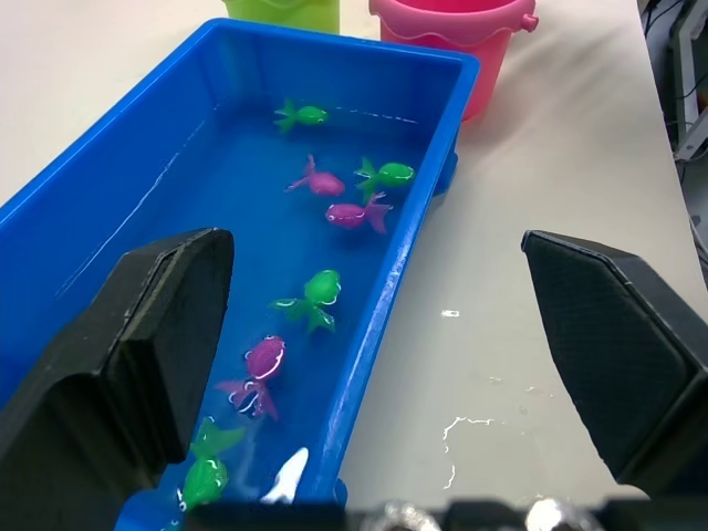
Question: Out of the spot at pixel (323,331) and the spot at pixel (201,124), which one is the farther away?
Answer: the spot at pixel (201,124)

Question: Out of the spot at pixel (70,273) and the spot at pixel (631,328), which one is the farther away?
Answer: the spot at pixel (70,273)

Question: Out of the spot at pixel (420,217) and the spot at pixel (428,41), which one is the farther away?
Answer: the spot at pixel (428,41)

Question: the depth at the spot at pixel (290,200)?
Answer: 0.292 m

Question: The spot at pixel (428,41) and the spot at pixel (290,200): distance?
Answer: 0.148 m

Question: Please estimate how far the spot at pixel (70,273) lies from the spot at pixel (631,328).
Answer: 0.268 m

Question: How much is the distance from the spot at pixel (420,217) to the spot at pixel (201,124)?
Answer: 0.205 m

